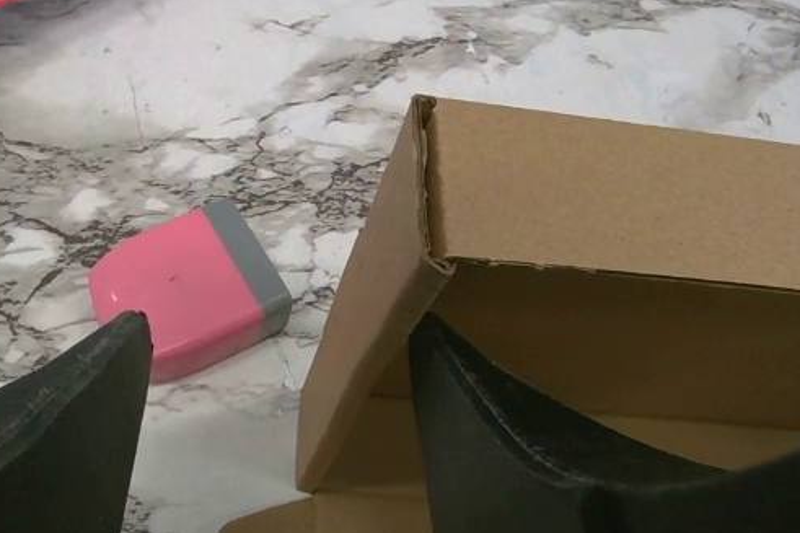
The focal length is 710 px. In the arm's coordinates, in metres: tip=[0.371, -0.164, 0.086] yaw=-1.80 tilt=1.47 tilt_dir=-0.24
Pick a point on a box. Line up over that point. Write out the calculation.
Box: pixel (673, 214)
Going straight down, the gripper lands at: (247, 437)
Gap right in the image: about 0.054 m
Gap up in the image: about -0.005 m, after correcting for the viewing angle (in raw pixels, the point is above the landing spot)
Image right, in the arm's axes = (cos(yaw), sin(yaw)) = (cos(-1.80), sin(-1.80)) = (-0.227, -0.974)
Image up, in the arm's axes = (-sin(yaw), cos(yaw)) = (0.974, -0.227)
Move = gap right * image right + gap up * image up = 0.054 * (-0.227, -0.974) + (-0.005) * (0.974, -0.227) = (-0.017, -0.051) m
New position = tip + move = (0.371, -0.164) + (-0.017, -0.051) = (0.354, -0.215) m
Distance to move = sqrt((-0.017)^2 + (-0.051)^2) = 0.054 m
Lined up before moving (within 0.02 m)? 0.054 >= 0.02, so no
